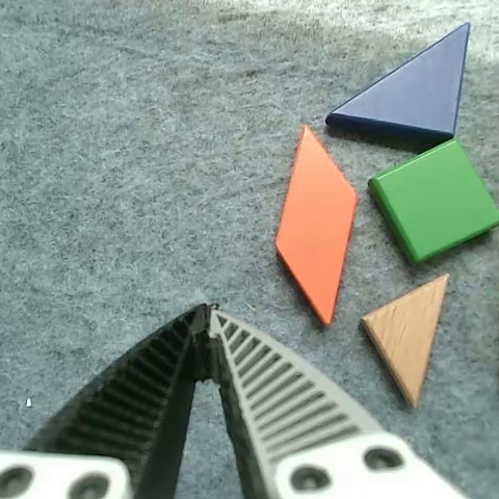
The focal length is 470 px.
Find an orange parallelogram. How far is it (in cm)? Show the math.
Pixel: (319, 207)
Endpoints: (281, 217), (349, 232)
Size in the image = √((349 − 281)² + (232 − 217)²) = 70 px
Real size ≈ 2.5 cm
Distance = focal length × real size / size in the image = 470 × 2.5 / 70 = 16.8 cm
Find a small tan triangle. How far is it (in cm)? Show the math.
Pixel: (402, 326)
Endpoints: (363, 323), (433, 340)
Size in the image = √((433 − 363)² + (340 − 323)²) = 72 px
Real size ≈ 2.4 cm
Distance = focal length × real size / size in the image = 470 × 2.4 / 72 = 15.7 cm
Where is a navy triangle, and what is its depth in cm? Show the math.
Pixel: (412, 103)
Endpoints: (395, 69), (442, 141)
Size in the image = √((442 − 395)² + (141 − 69)²) = 86 px
Real size ≈ 3.2 cm
Distance = focal length × real size / size in the image = 470 × 3.2 / 86 = 17.5 cm
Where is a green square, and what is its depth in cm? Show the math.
Pixel: (437, 205)
Endpoints: (390, 224), (480, 179)
Size in the image = √((480 − 390)² + (224 − 179)²) = 101 px
Real size ≈ 3.6 cm
Distance = focal length × real size / size in the image = 470 × 3.6 / 101 = 16.8 cm
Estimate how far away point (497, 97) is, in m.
0.184
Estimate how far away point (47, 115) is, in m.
0.196
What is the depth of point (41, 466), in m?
0.071
